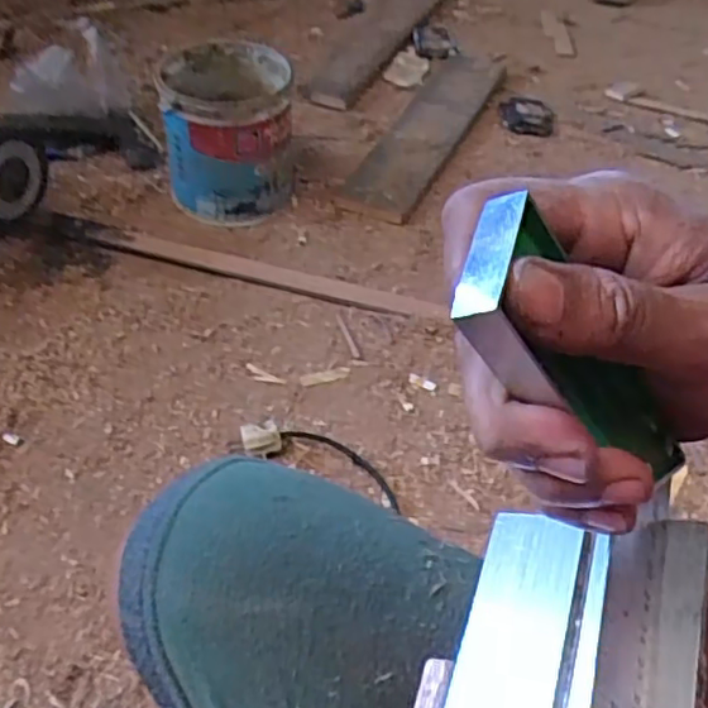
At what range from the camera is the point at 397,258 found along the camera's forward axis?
3.639 ft

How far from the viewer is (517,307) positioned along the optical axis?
17.0cm

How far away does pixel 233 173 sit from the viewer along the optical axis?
108.4cm

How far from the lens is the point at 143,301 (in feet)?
3.33

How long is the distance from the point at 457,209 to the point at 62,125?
119.8 cm

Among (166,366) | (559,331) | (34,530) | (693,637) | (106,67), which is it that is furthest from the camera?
(106,67)

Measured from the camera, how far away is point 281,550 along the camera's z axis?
306 millimetres

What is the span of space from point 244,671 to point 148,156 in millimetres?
1096

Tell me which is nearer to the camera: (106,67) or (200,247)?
(200,247)

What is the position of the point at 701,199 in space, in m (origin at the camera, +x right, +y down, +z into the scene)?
(0.592, -0.264, 1.288)

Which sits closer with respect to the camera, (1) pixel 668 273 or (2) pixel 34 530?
(1) pixel 668 273

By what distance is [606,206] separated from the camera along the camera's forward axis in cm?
19.5

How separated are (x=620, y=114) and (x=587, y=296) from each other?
1.47 meters

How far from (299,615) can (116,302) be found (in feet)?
2.62

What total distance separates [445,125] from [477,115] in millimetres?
99

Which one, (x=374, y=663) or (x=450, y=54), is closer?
(x=374, y=663)

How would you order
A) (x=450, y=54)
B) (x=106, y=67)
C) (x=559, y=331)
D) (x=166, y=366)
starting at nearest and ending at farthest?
1. (x=559, y=331)
2. (x=166, y=366)
3. (x=106, y=67)
4. (x=450, y=54)

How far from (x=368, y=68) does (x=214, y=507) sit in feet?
4.62

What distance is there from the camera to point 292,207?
1.17 m

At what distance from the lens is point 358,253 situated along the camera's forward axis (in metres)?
1.10

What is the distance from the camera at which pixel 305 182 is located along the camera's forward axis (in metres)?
1.22

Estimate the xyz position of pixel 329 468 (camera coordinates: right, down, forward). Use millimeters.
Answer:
(-27, 126, 833)

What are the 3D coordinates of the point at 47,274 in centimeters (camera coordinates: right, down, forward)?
(-42.2, -10.9, 103.9)
